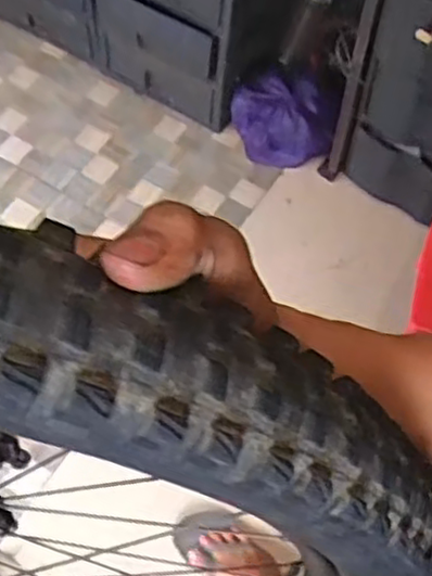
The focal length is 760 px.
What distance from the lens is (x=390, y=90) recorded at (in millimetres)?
1463

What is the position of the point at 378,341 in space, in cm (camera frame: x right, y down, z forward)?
(8.0, 2.6, 36.7)

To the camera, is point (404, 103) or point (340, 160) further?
point (340, 160)

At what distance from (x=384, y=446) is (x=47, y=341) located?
15.2 cm

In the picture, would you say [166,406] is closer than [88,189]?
Yes

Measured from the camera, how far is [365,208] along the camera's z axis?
1.73 m

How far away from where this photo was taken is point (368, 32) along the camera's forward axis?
4.522 feet

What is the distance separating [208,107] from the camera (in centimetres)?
179.6

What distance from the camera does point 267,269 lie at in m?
1.64

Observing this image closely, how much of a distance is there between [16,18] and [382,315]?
1192mm

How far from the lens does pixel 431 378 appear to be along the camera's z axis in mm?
368

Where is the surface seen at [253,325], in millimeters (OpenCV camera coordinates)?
(14, 14, 269)

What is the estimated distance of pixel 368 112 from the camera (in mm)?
1558

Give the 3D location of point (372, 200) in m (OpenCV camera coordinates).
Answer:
(0.366, -0.203, 1.743)

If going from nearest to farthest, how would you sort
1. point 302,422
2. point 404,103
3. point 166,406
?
point 166,406 < point 302,422 < point 404,103

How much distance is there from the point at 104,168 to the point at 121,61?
277 mm

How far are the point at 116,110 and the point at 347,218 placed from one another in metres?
0.62

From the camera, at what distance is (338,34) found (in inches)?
72.97

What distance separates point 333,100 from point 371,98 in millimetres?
224

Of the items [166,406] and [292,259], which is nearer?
[166,406]

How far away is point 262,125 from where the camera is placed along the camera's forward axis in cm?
174.3

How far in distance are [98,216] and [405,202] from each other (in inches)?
27.04

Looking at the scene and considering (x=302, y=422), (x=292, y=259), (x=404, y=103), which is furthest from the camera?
(x=292, y=259)
